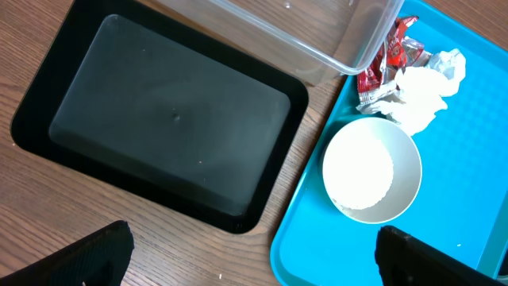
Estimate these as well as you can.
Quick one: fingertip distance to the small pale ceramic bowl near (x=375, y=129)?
27.3 cm
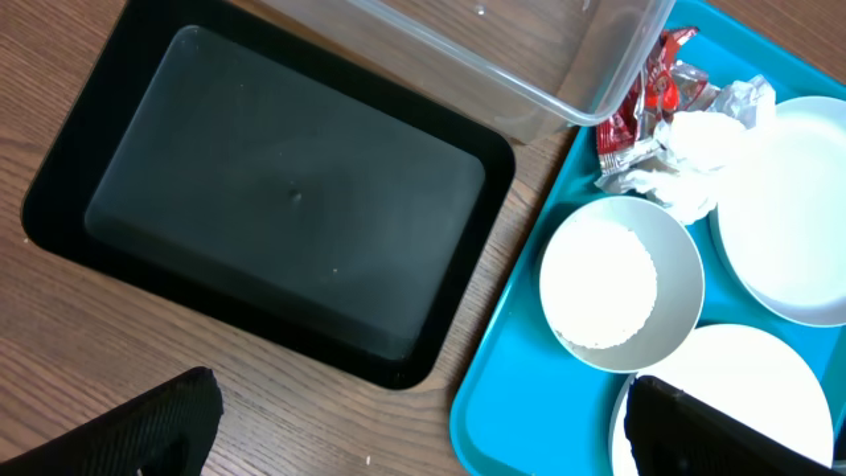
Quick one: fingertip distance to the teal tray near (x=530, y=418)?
26.7 cm
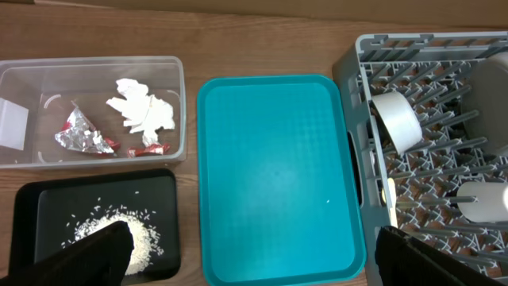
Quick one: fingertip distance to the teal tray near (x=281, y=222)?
41.8 cm
